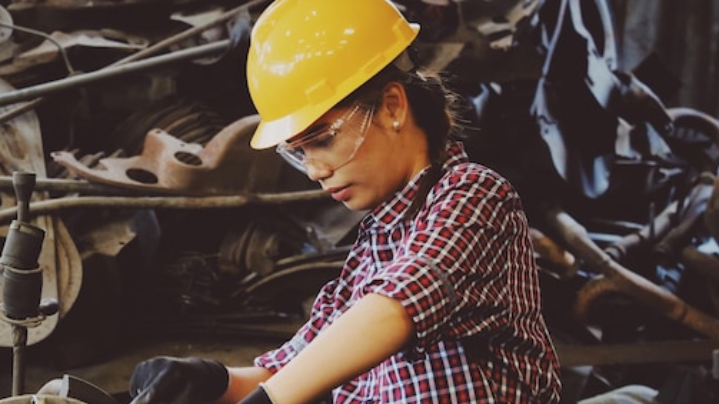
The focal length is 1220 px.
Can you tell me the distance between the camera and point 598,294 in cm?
491

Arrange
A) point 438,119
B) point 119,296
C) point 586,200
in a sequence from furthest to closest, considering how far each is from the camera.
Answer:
point 586,200, point 119,296, point 438,119

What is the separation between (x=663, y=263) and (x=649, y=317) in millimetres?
268

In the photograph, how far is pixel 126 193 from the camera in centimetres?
405

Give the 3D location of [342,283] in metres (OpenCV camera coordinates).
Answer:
(-0.03, 0.15, 2.21)

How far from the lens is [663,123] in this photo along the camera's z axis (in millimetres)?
5702

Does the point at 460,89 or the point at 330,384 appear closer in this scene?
the point at 330,384

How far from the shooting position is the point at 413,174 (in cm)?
205

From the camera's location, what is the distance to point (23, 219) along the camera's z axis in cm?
233

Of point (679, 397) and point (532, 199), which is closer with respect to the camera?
point (679, 397)

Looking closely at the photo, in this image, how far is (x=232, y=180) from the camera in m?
4.17

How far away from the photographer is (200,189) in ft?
13.5

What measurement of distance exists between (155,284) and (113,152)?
1.92ft

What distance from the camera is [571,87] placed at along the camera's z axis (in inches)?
210

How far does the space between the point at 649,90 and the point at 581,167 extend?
1.87 ft

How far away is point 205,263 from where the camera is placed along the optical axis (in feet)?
13.9

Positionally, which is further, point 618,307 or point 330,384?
point 618,307

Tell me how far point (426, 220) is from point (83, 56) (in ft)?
9.79

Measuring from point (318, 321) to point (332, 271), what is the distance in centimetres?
197

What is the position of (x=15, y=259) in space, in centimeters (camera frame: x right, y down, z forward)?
(-65, 11, 225)

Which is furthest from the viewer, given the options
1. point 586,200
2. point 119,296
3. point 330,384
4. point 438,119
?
point 586,200

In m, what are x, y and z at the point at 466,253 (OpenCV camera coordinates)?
(0.16, 0.08, 1.83)

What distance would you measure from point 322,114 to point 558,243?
126 inches
